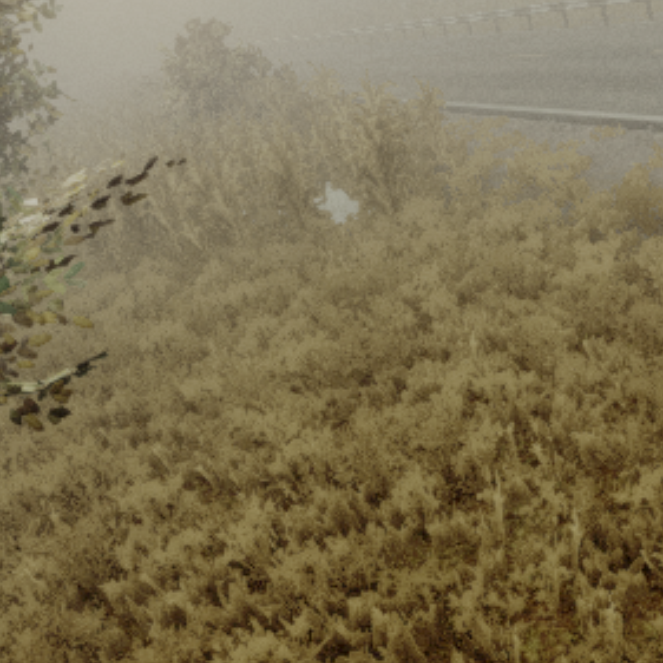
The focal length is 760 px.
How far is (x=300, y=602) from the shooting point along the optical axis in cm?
518

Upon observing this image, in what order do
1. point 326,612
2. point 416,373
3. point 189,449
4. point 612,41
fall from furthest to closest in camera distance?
1. point 612,41
2. point 189,449
3. point 416,373
4. point 326,612

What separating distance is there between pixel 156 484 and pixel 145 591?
90cm

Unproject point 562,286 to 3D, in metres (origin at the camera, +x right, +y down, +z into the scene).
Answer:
(2.48, -0.49, 7.78)

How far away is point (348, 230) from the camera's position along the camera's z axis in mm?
13145

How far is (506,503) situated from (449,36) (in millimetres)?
30958

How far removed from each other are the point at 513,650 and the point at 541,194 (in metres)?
7.47

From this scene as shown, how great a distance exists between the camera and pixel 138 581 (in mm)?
6047

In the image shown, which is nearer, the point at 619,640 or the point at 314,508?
the point at 619,640

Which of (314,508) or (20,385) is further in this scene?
(20,385)

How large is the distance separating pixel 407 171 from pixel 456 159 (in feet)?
3.53

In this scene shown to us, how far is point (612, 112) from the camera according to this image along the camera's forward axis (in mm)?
13277

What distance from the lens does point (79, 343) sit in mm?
10620

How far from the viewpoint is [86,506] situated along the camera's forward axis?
7504 millimetres

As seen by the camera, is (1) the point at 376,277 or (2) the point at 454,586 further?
(1) the point at 376,277

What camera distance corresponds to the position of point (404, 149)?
1257 centimetres

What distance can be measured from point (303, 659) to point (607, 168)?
902cm

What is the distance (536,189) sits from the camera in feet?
37.1

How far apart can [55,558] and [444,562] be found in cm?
303

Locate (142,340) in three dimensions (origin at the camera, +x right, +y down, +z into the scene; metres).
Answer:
(-2.28, 0.09, 9.72)

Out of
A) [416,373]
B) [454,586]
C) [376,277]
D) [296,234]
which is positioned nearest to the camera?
[454,586]

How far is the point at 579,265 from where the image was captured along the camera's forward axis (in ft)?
24.6
